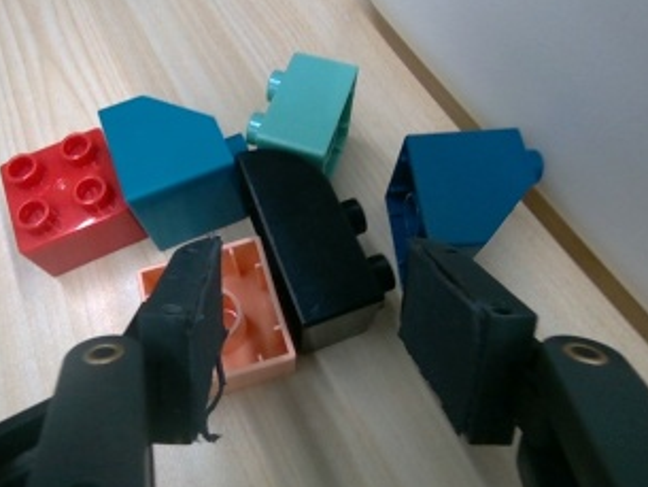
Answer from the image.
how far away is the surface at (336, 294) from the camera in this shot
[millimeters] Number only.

102

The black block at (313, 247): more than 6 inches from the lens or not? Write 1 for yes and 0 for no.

0

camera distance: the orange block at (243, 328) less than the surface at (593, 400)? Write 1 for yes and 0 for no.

0

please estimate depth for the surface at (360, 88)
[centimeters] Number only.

16.5

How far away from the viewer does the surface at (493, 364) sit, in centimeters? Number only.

7.2

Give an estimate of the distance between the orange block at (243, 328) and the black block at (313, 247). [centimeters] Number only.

2.6

